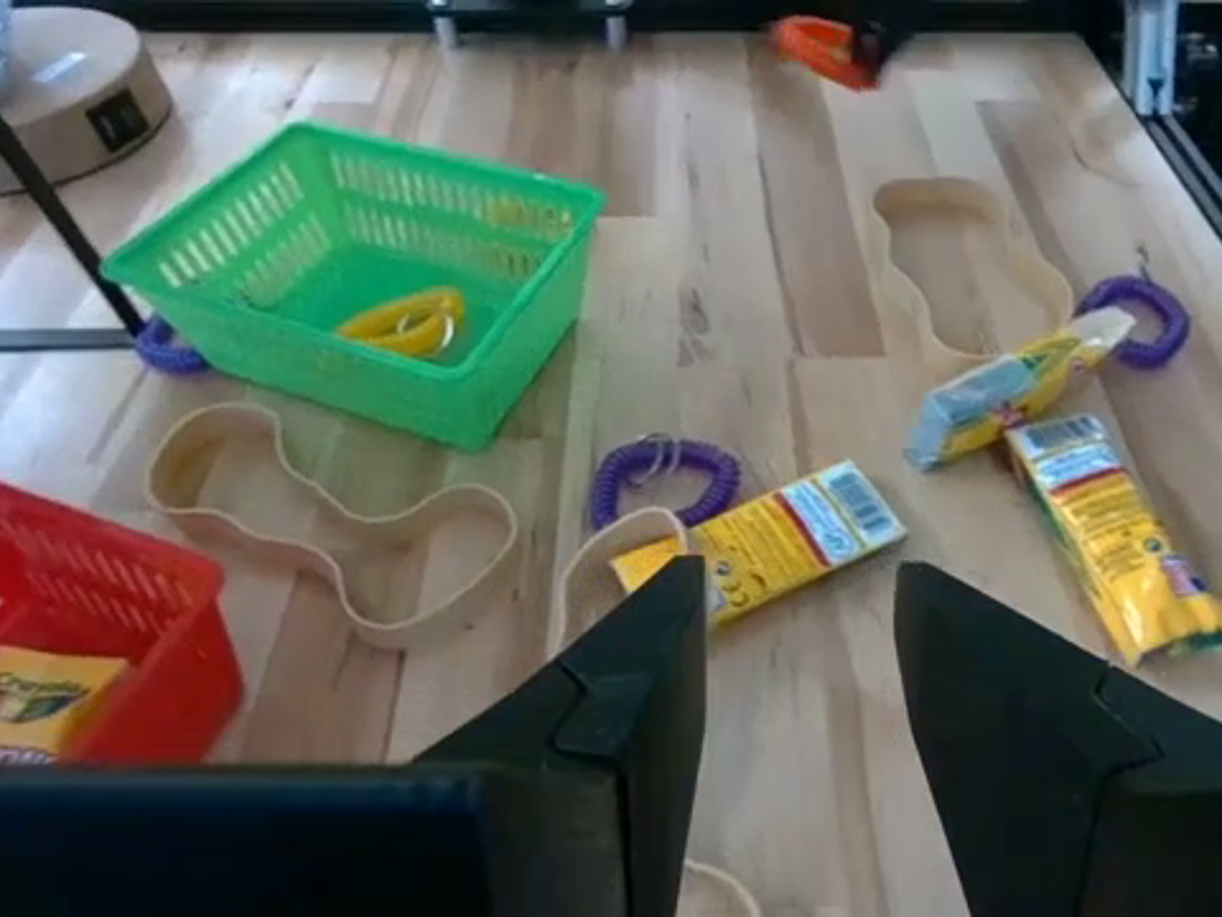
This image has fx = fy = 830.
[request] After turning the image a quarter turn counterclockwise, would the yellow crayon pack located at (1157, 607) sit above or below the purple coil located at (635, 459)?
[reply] above
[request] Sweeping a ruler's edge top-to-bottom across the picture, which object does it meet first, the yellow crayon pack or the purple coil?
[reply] the purple coil
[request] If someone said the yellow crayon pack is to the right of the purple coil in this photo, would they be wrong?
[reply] no
